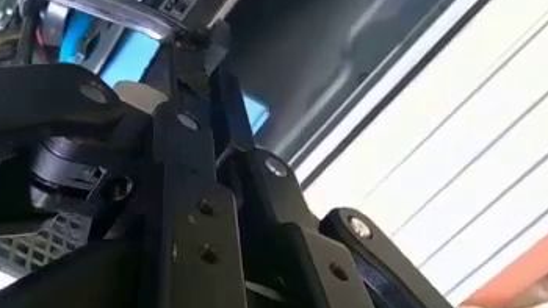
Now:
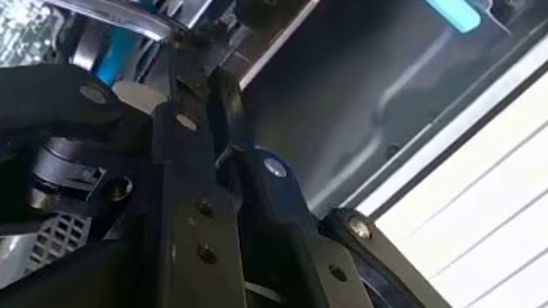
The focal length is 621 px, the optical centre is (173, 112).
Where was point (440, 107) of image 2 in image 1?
[406, 30]
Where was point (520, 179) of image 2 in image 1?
[467, 133]
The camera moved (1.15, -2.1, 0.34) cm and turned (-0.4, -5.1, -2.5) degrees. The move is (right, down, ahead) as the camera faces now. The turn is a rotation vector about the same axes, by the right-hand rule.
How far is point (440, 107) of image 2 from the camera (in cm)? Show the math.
Same point in image 1: (406, 30)
Lens distortion: small
With the camera's turn undone = (406, 30) rotated by (0.4, 5.1, 2.5) degrees = (475, 34)
Disparity in y = 34 − 107 = -73 px
Pixels from centre = 34 − 112 = -78 px
Depth = (focal length × move down − pixels from centre × move ahead) / disparity = (621 × (-2.1) − (-78) × 0.34) / (-73) = (-1304.1 − (-26.52)) / (-73) = -1277.58 / (-73) = 17.5 cm
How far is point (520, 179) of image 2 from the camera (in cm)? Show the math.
Same point in image 1: (467, 133)
Lens distortion: small
With the camera's turn undone = (467, 133) rotated by (0.4, 5.1, 2.5) degrees = (537, 144)
Disparity in y = 144 − 179 = -35 px
Pixels from centre = 144 − 112 = 32 px
Depth = (focal length × move down − pixels from centre × move ahead) / disparity = (621 × (-2.1) − 32 × 0.34) / (-35) = (-1304.1 − 10.88) / (-35) = -1314.98 / (-35) = 37.6 cm
